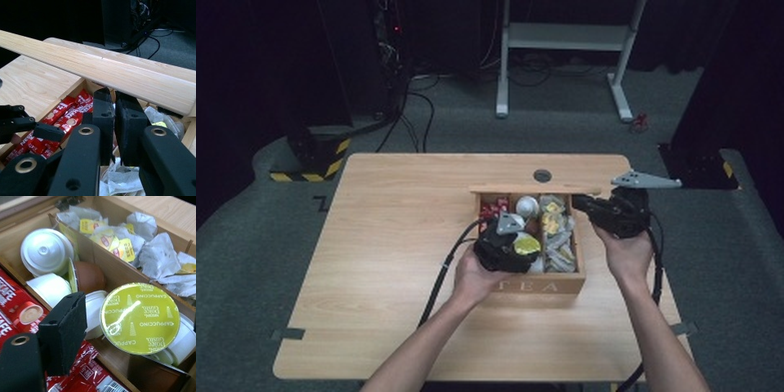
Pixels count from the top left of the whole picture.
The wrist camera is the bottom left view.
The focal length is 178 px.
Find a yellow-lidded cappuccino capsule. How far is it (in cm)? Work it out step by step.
Position in the image: (140, 318)
Edges: (100, 318), (180, 318)
Size in pixels = 180 - 100 = 80 px
Physical size ≈ 5.2 cm
Distance = focal length * physical size / size in pixels = 178 * 5.2 / 80 = 11.6 cm
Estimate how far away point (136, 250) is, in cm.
19.0
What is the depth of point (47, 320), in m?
0.06
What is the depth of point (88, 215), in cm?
21.7
